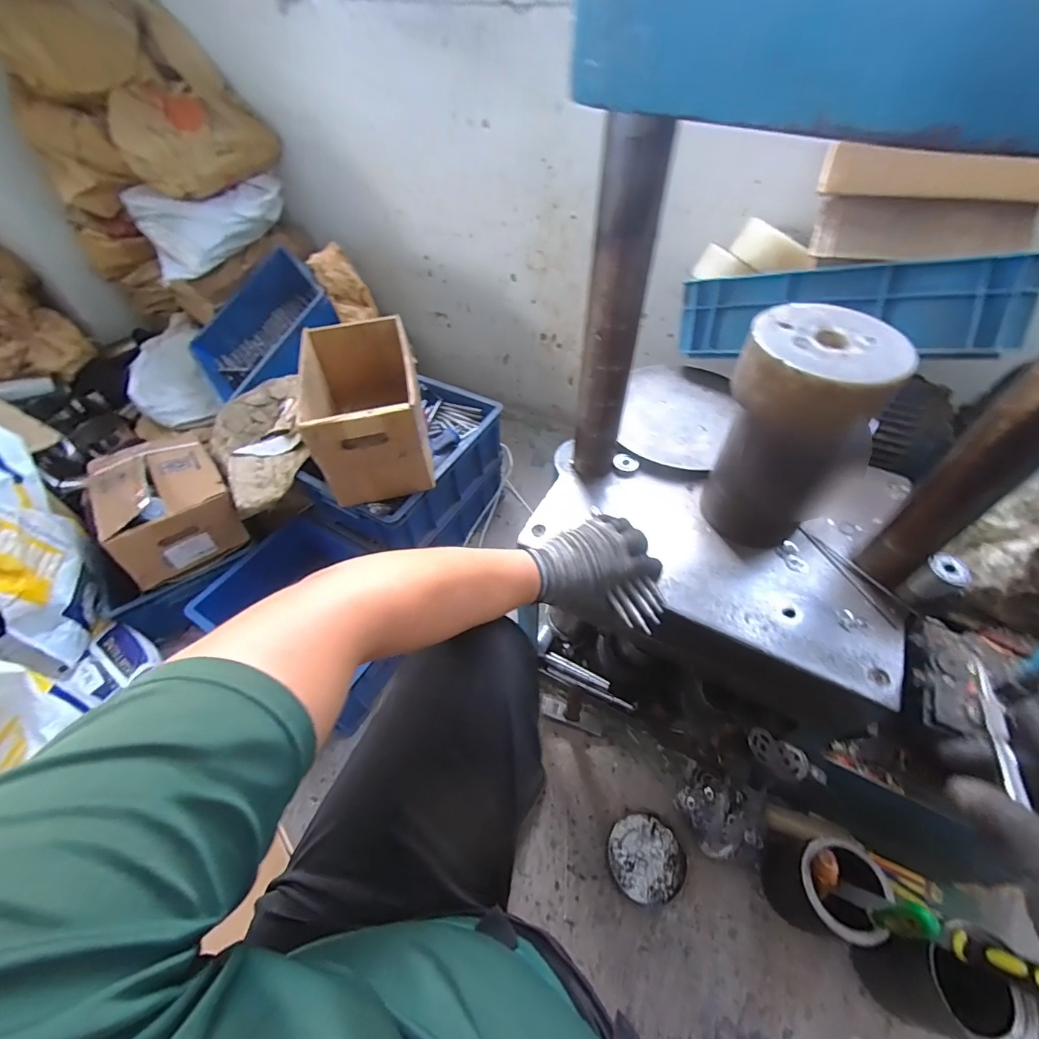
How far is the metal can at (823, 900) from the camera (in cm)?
65.9
